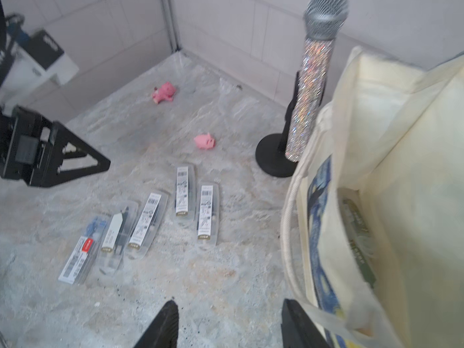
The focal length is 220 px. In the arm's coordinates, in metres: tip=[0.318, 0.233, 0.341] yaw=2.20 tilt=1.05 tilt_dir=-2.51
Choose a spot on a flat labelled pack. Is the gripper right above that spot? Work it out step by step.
Flat labelled pack: pixel (357, 234)
Going straight down, the gripper lands at: (231, 333)
Error right in the image ≈ 0.231 m
Error up in the image ≈ 0.145 m
Image right, in the arm's axes = (cos(yaw), sin(yaw)) = (cos(2.20), sin(2.20)) = (-0.589, 0.808)
Image up, in the arm's axes = (-sin(yaw), cos(yaw)) = (-0.808, -0.589)
Move = error right · image right + error up · image up = 0.231 · (-0.589, 0.808) + 0.145 · (-0.808, -0.589) = (-0.253, 0.101) m
Goal = tip + move = (0.318, 0.233) + (-0.253, 0.101) = (0.065, 0.334) m
Distance to move = √((-0.253)² + 0.101²) = 0.272 m
Lined up (within 0.02 m)? 0.272 ≥ 0.02, so no
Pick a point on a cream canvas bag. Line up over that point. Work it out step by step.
Cream canvas bag: pixel (440, 178)
Going straight down, the gripper lands at: (231, 333)
Error right in the image ≈ 0.265 m
Error up in the image ≈ 0.153 m
Image right, in the arm's axes = (cos(yaw), sin(yaw)) = (cos(2.20), sin(2.20)) = (-0.589, 0.808)
Image up, in the arm's axes = (-sin(yaw), cos(yaw)) = (-0.808, -0.589)
Move = error right · image right + error up · image up = 0.265 · (-0.589, 0.808) + 0.153 · (-0.808, -0.589) = (-0.280, 0.124) m
Goal = tip + move = (0.318, 0.233) + (-0.280, 0.124) = (0.038, 0.357) m
Distance to move = √((-0.280)² + 0.124²) = 0.306 m
Lined up to begin with (within 0.02 m)? 0.306 ≥ 0.02, so no
